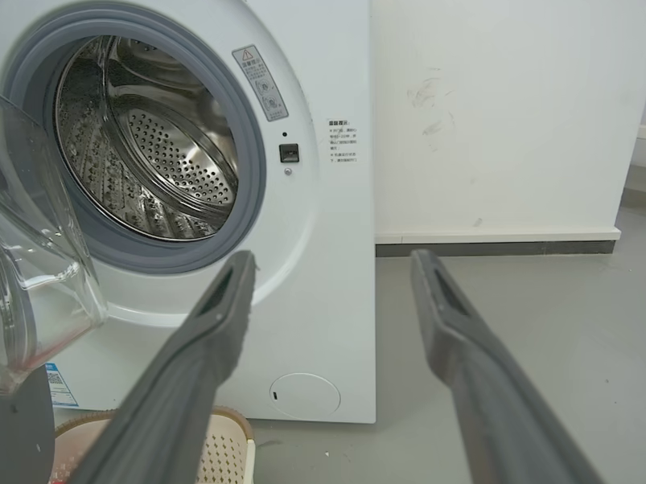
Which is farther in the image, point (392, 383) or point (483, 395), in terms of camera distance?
point (392, 383)

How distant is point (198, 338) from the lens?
0.276ft

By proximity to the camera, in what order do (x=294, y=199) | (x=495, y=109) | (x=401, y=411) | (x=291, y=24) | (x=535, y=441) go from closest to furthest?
(x=535, y=441) < (x=291, y=24) < (x=294, y=199) < (x=401, y=411) < (x=495, y=109)

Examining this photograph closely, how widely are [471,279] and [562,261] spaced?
0.288 metres

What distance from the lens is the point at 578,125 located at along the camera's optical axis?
3.210 ft

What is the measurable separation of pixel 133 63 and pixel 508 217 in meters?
0.999

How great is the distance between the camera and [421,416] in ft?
2.339

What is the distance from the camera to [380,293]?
104.1 cm

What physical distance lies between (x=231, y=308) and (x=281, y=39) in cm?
38.1

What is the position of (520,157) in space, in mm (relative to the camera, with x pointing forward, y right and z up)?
(1026, 510, 221)

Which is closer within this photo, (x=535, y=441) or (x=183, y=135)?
(x=535, y=441)

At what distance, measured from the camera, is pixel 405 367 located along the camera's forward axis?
81.8 centimetres

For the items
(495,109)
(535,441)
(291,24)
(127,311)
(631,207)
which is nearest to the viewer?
(535,441)

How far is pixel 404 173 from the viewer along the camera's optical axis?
1.071 meters

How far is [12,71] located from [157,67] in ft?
1.251

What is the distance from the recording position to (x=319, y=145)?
1.471 ft

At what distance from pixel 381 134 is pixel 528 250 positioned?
1.804 feet

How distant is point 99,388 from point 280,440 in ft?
1.087

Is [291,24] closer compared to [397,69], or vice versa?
[291,24]

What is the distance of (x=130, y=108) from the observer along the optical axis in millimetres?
853

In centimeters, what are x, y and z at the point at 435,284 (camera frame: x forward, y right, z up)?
(9.9, 2.8, -1.0)

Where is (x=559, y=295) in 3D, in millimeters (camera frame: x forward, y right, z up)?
(987, 591, -134)

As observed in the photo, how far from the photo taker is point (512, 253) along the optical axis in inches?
45.45
